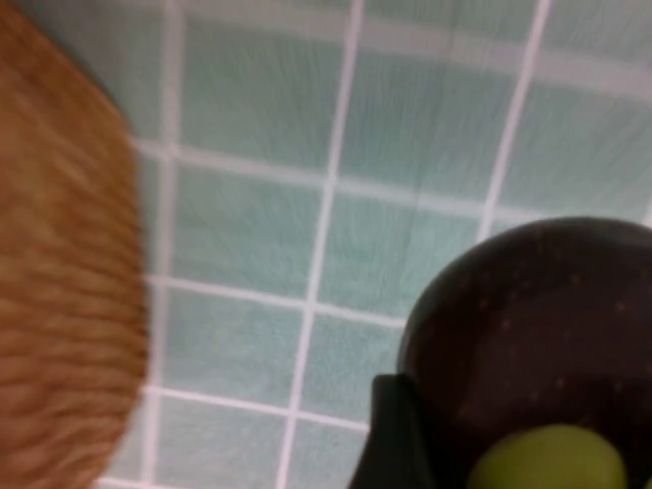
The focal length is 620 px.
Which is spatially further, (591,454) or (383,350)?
(383,350)

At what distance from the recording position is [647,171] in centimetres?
18.9

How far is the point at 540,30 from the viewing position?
0.576 ft

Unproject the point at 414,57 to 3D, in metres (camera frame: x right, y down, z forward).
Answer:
(0.026, -0.058, 0.180)

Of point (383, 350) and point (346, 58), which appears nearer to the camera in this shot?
point (346, 58)

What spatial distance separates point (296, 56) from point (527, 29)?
0.066m

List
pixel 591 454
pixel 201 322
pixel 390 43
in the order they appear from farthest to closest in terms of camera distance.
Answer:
pixel 201 322 → pixel 390 43 → pixel 591 454

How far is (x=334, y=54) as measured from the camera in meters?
0.181

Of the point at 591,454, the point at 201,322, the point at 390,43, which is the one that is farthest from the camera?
the point at 201,322

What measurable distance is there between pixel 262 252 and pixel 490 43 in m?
0.094

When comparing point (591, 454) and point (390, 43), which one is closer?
point (591, 454)

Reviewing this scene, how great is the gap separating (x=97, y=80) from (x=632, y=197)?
0.547 ft

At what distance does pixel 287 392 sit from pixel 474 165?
102 mm

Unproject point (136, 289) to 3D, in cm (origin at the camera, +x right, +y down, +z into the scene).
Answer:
(-6.1, 1.0, 20.0)

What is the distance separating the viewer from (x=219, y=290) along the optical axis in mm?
210

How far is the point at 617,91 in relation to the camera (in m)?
0.181

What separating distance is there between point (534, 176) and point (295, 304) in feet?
0.285

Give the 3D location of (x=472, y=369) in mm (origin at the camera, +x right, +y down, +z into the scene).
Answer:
(23, 18, 97)

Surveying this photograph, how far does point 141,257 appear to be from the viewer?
203 mm

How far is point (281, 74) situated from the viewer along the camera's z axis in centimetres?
18.4

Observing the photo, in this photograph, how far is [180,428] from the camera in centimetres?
22.8

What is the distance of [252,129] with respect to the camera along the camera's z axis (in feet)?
0.624

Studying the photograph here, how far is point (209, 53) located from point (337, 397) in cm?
12.3
